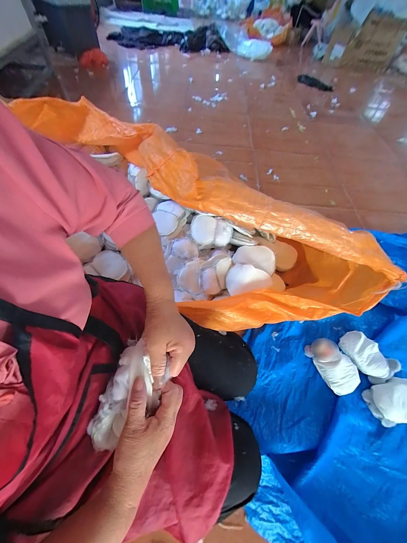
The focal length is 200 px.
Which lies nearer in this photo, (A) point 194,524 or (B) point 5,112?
(B) point 5,112

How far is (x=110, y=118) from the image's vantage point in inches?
27.68

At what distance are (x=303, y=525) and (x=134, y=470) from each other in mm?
526

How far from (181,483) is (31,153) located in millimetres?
469

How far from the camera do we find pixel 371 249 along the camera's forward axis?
0.54 m

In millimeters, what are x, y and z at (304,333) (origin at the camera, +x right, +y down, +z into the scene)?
(409, 252, 811)

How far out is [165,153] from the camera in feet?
1.54

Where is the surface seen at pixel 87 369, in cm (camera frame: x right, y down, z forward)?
(-16.3, 13.7, 27.9)

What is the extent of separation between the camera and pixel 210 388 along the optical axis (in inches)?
16.09

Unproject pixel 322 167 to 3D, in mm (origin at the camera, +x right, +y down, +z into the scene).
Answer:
(834, -731, 1400)

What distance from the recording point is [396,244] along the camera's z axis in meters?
1.07

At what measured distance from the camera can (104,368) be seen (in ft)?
1.01

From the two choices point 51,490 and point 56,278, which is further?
point 51,490

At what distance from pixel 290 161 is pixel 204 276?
1187 millimetres

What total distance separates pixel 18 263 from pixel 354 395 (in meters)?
0.96

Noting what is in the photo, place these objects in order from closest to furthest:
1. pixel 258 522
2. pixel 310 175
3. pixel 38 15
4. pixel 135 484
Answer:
1. pixel 135 484
2. pixel 258 522
3. pixel 310 175
4. pixel 38 15

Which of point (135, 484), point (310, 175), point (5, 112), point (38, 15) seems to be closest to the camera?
point (5, 112)

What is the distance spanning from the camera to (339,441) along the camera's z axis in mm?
620

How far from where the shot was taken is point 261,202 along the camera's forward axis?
0.47 m

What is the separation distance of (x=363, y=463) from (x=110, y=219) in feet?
3.18

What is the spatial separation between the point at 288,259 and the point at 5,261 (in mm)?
953

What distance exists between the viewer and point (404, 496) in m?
0.58

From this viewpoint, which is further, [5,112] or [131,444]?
[131,444]
